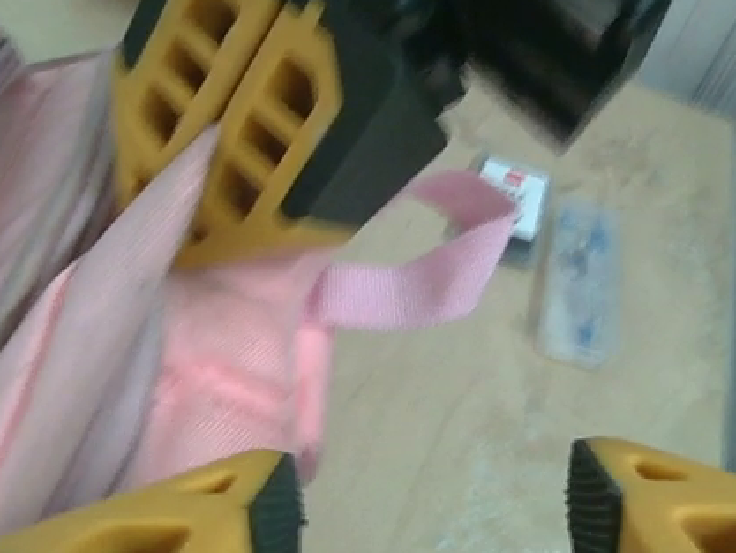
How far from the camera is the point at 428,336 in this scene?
390 millimetres

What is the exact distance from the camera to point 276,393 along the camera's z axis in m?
0.147

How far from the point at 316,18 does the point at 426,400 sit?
0.274 m

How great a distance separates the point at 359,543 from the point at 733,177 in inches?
16.68

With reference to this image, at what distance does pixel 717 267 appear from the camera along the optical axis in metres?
0.463

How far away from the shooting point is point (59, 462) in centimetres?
11.0

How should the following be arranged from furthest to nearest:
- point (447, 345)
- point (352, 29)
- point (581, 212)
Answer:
point (581, 212)
point (447, 345)
point (352, 29)

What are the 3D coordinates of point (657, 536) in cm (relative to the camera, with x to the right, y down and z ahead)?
(2.8, 2.5, 6.5)

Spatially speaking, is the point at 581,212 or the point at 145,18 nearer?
the point at 145,18

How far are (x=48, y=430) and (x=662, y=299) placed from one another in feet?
1.331

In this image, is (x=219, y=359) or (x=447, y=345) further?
(x=447, y=345)

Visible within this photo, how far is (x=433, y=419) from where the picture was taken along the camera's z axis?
0.358 m

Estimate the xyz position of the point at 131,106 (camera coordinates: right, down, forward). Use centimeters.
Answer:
(-4.7, -3.4, 13.9)

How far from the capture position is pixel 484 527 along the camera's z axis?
326 millimetres

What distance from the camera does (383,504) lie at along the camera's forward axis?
32.6 cm

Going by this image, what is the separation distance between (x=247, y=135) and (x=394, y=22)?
0.036m

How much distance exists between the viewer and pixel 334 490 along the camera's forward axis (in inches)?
12.88

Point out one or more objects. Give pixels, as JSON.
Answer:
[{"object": "loose pink strap", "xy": [410, 267]}]
